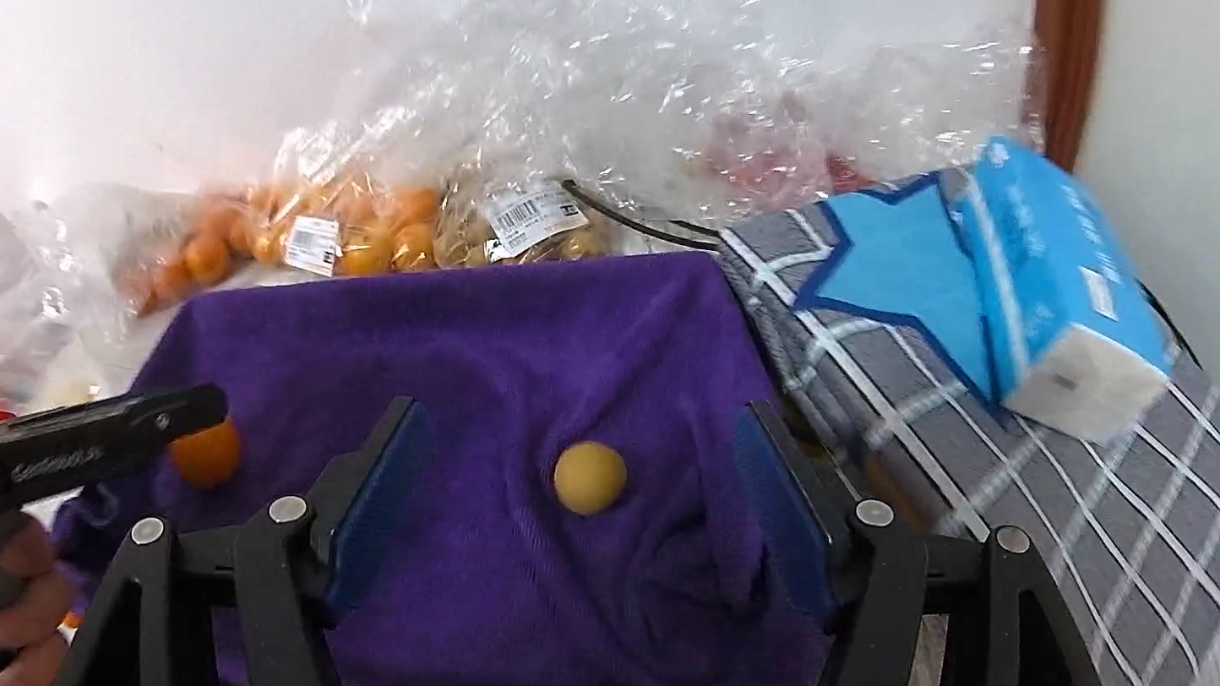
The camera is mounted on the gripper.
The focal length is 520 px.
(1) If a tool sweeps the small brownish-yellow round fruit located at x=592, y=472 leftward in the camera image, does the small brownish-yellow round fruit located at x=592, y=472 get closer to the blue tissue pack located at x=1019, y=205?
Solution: no
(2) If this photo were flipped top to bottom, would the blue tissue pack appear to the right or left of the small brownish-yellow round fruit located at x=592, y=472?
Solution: right
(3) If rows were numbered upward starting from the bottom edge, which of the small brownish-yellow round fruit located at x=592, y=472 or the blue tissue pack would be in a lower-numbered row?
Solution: the small brownish-yellow round fruit
